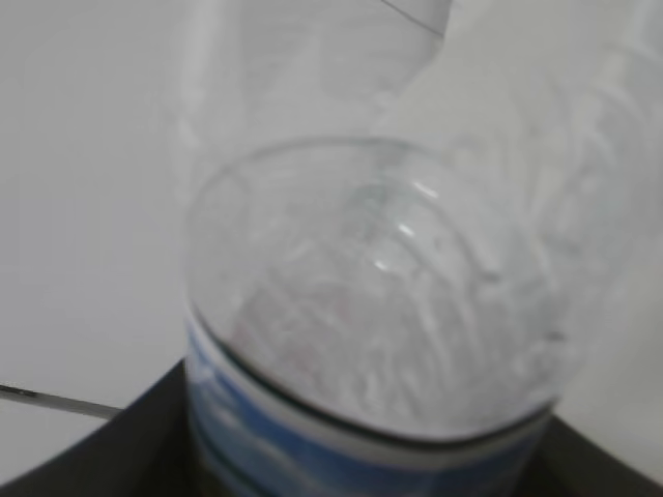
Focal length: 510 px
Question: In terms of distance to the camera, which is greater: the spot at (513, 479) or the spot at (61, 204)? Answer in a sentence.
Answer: Checking the spot at (513, 479) against the spot at (61, 204), the farther from the camera turns out to be the spot at (61, 204).

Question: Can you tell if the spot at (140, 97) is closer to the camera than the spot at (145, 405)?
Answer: No.

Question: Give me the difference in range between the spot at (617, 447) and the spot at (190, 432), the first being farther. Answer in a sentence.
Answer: The spot at (617, 447) sits deeper in the scene than the spot at (190, 432), by 117 millimeters.

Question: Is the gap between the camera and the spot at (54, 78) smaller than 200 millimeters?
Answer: No.

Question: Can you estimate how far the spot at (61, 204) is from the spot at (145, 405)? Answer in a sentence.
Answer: The real-world distance between the spot at (145, 405) and the spot at (61, 204) is approximately 294 millimeters.

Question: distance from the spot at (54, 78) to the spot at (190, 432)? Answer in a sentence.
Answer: In the real scene, the spot at (54, 78) and the spot at (190, 432) are separated by 329 millimeters, point to point.

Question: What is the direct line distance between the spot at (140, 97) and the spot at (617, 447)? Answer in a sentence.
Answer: The distance separating the spot at (140, 97) and the spot at (617, 447) is roughly 351 millimeters.

